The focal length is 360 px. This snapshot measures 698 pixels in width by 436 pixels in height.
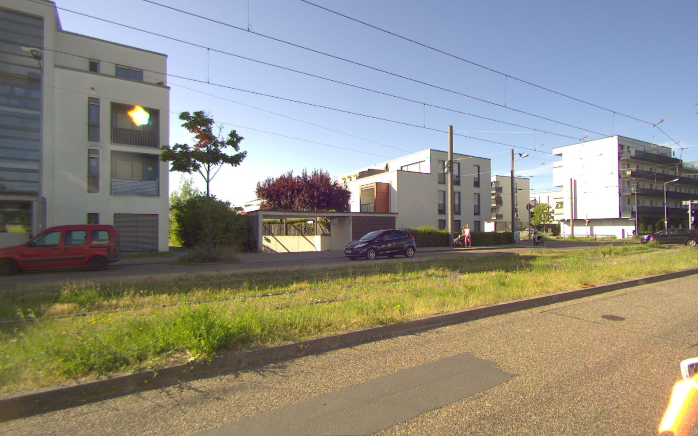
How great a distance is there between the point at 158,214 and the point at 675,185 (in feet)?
301

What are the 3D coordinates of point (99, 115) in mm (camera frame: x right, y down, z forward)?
(-14243, -5694, 20197)

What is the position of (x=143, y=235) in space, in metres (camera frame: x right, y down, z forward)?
(-12.47, 0.83, 21.42)

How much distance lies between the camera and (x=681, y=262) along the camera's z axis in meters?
11.5

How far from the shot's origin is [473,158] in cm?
3872

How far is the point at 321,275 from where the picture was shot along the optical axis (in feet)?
33.3

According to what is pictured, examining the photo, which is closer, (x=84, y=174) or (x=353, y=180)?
(x=84, y=174)

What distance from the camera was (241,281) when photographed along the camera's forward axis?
9.36m

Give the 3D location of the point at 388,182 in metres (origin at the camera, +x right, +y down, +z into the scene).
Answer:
(3.46, -3.40, 33.35)

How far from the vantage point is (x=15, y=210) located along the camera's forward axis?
22.5 metres

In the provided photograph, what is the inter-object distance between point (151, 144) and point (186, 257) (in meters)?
9.42

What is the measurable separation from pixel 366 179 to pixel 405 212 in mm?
4690

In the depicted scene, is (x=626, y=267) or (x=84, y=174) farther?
(x=84, y=174)

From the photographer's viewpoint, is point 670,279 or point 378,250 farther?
point 378,250

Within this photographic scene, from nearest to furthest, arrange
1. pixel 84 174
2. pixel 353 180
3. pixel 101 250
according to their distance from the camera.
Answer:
pixel 101 250
pixel 84 174
pixel 353 180

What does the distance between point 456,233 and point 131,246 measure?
22.9m

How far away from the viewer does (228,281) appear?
9.31 metres

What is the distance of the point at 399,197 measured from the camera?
3282cm

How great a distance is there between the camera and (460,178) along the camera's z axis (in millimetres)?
37528

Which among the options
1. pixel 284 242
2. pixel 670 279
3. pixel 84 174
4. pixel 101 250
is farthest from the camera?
pixel 284 242

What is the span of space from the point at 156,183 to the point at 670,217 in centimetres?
8435

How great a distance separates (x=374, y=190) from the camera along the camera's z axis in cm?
3293

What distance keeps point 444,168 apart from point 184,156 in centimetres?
2098
